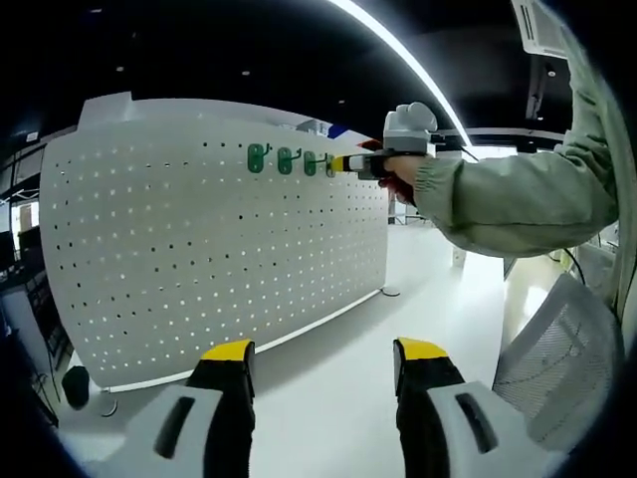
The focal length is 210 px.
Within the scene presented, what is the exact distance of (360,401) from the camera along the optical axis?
0.709ft

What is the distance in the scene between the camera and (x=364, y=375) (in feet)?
0.871

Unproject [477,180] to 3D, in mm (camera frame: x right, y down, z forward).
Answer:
(175, -70, 183)

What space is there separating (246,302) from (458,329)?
0.411 metres

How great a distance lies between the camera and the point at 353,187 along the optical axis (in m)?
0.434

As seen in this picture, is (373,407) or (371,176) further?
(371,176)

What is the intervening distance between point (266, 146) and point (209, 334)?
0.959ft

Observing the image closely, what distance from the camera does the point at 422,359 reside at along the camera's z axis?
0.079m

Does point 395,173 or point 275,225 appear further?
point 275,225

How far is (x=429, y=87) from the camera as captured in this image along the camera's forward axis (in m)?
1.940

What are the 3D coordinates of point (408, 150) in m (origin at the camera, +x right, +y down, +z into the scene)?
(0.118, -0.125, 0.251)

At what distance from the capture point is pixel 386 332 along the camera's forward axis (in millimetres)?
376

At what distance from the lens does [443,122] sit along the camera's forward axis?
3559 millimetres

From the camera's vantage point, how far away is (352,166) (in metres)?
0.309

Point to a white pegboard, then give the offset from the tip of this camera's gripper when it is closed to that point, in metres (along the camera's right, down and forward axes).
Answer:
(198, 249), offset (-0.159, -0.042, 0.118)

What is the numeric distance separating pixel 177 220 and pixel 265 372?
0.252m

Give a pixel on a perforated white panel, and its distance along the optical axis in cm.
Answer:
[309,240], 36.9 cm

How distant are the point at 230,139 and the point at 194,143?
0.171 ft

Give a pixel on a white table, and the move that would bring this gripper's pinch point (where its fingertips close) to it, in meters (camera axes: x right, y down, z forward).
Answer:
[338, 368], offset (0.029, 0.145, 0.161)

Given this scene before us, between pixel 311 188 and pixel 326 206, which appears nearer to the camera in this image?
pixel 311 188
